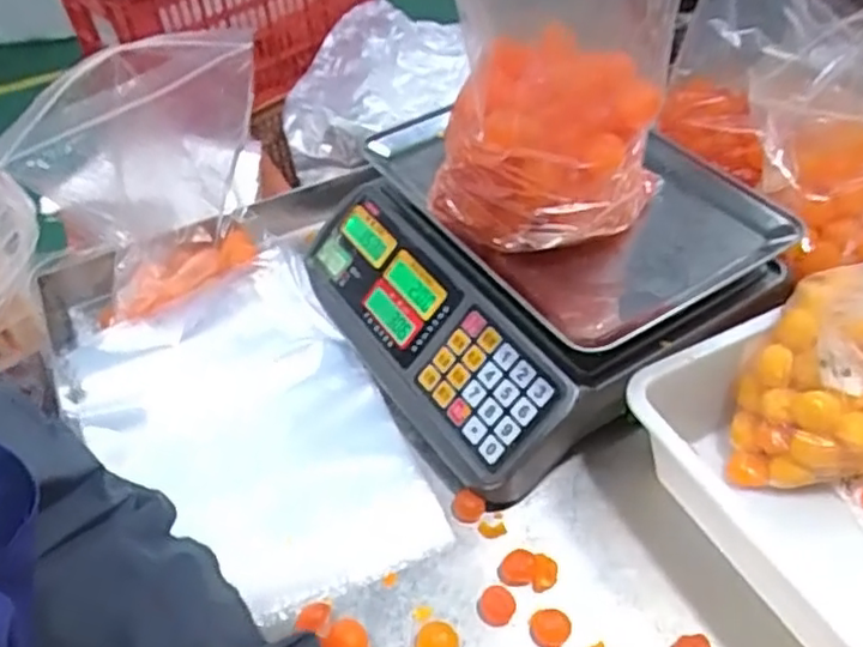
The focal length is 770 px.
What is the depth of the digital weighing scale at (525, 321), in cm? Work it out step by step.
Edge pixels: (431, 468), (777, 205)
Actual size ≈ 39.0 cm
Size in the image = √((777 - 431)² + (468 - 205)²) = 435 px
Distance from the camera = focal length × actual size / size in the image = 770 × 39.0 / 435 = 69.0 cm
